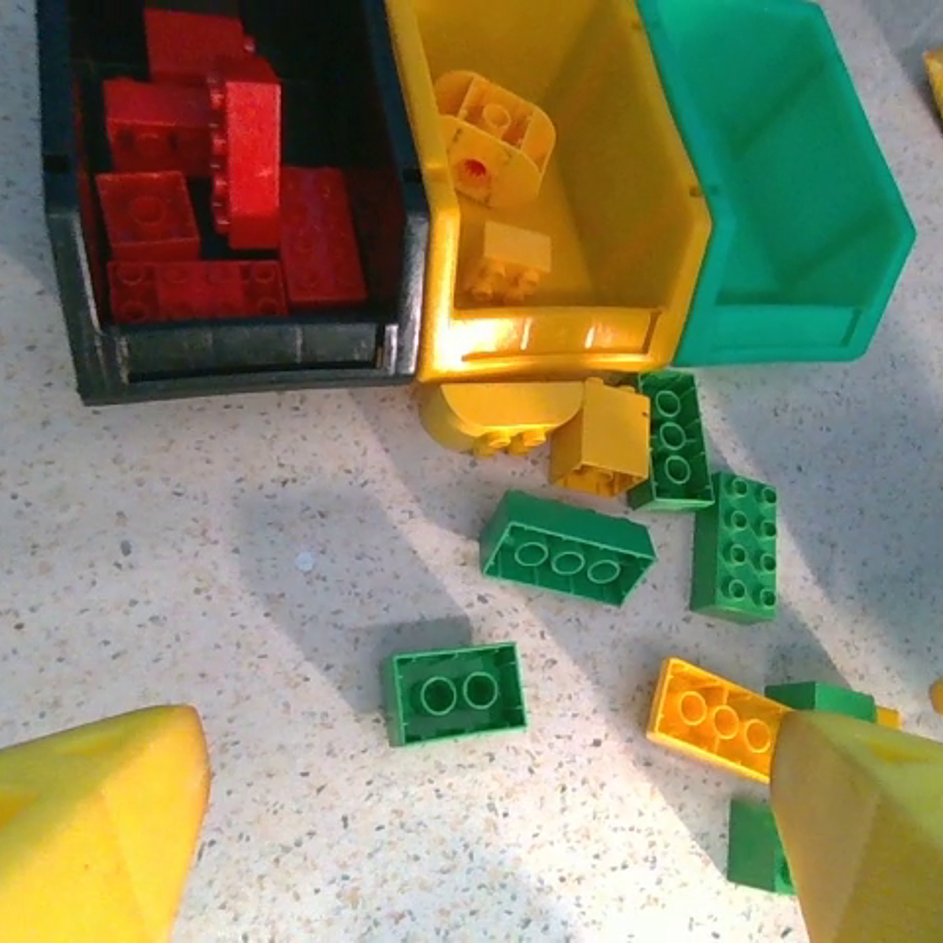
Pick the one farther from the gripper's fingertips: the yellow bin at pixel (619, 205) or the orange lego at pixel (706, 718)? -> The yellow bin
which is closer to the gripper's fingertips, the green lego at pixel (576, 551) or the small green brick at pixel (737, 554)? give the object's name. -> The green lego
